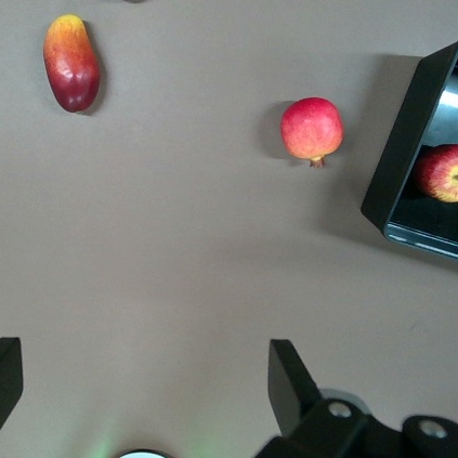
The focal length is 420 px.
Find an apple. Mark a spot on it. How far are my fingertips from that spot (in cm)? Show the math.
Where the fingertips would meet: at (144, 361), depth ~ 16.4 cm
Apple: at (450, 170), depth ~ 50.8 cm
Forward = object depth - fingertip depth = 50.8 - 16.4 = 34.4 cm
Right of the fingertips ~ 35.2 cm
Down from the fingertips ~ -10.2 cm
Distance = sqrt(forward**2 + right**2 + down**2) = sqrt(34.4**2 + 35.2**2 + (-10.2)**2) = 50.3 cm
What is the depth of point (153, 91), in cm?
57.5
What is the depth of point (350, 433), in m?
0.096
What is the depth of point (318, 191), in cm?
58.7
